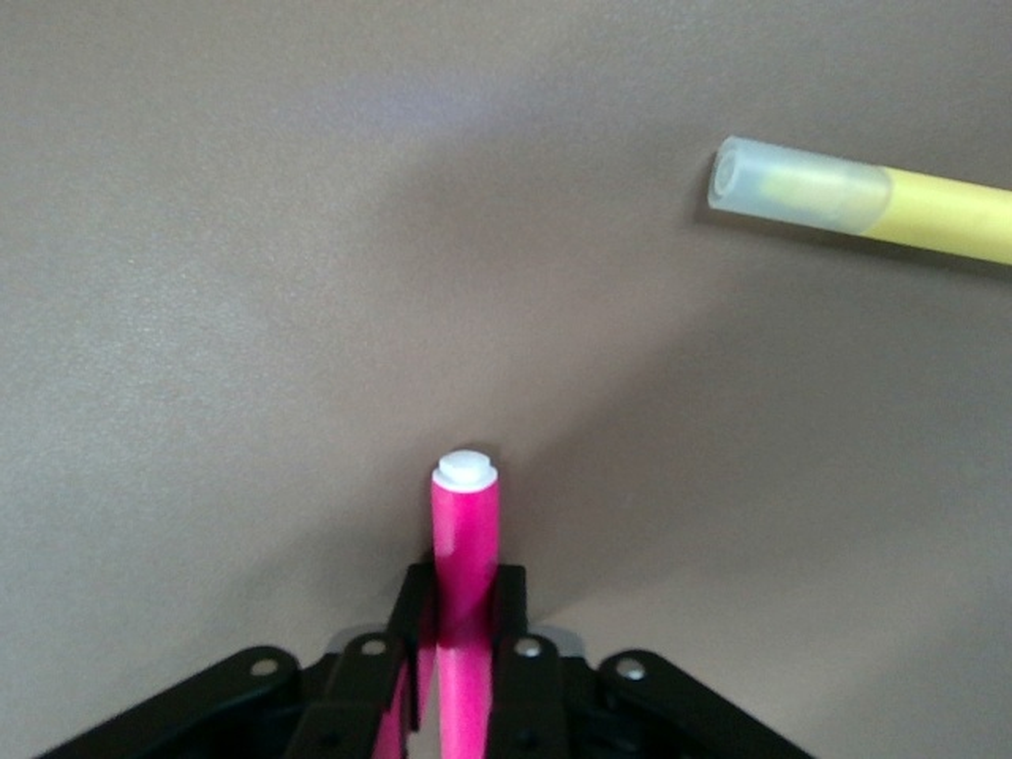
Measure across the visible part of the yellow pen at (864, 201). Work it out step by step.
Actual span ≈ 1.5 cm
Edge pixels: (858, 234), (872, 164)
Span in the image = √((872 - 858)² + (234 - 164)²) = 71 px
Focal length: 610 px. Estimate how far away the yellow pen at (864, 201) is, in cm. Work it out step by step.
Depth = focal length × actual span / span in the image = 610 × 1.5 / 71 = 12.9 cm
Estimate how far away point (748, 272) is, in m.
0.15
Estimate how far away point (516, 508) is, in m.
0.16
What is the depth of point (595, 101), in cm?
13.6
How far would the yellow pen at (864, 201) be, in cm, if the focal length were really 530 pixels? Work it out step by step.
Depth = focal length × actual span / span in the image = 530 × 1.5 / 71 = 11.2 cm
